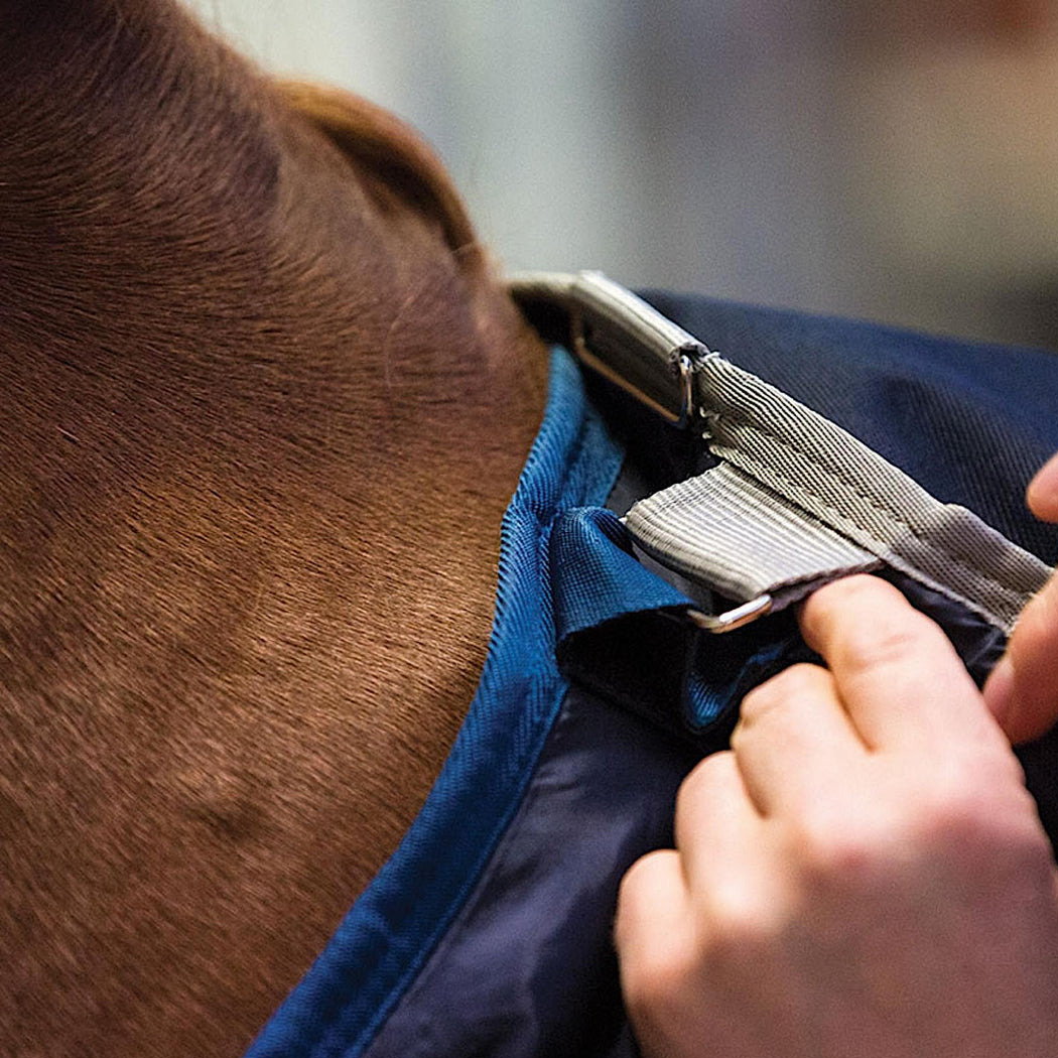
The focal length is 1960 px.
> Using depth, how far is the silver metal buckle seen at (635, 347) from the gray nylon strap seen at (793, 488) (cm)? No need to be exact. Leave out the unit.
7
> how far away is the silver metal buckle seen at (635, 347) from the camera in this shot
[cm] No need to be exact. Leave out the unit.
42
